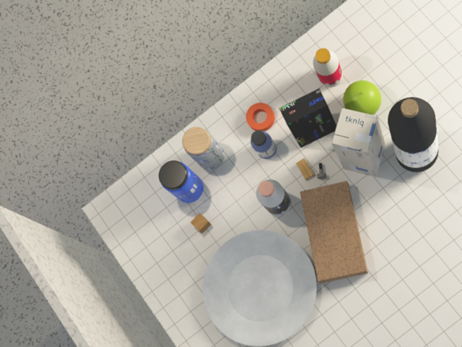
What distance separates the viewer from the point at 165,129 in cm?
281.8

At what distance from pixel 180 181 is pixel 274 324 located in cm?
35.1

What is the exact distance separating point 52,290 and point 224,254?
0.382 m

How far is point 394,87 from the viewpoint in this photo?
2060 millimetres

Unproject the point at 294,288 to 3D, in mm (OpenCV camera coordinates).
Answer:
(130, 236, 2003)

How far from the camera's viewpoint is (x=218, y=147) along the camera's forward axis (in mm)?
2049

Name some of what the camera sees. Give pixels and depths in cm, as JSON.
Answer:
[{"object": "block", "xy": [304, 169], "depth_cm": 205.0}]

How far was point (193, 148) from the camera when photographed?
199.0 centimetres

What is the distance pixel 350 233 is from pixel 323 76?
333 mm

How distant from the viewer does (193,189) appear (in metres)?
2.030

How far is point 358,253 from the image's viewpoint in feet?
6.431

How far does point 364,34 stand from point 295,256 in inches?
19.94

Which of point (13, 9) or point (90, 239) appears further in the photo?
point (13, 9)

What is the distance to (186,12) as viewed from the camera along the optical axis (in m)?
2.891

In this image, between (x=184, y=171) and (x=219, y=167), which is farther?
(x=219, y=167)

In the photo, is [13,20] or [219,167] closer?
[219,167]

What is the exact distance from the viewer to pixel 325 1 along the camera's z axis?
2.800m

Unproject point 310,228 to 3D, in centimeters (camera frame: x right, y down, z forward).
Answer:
(16.2, 11.2, 199.4)
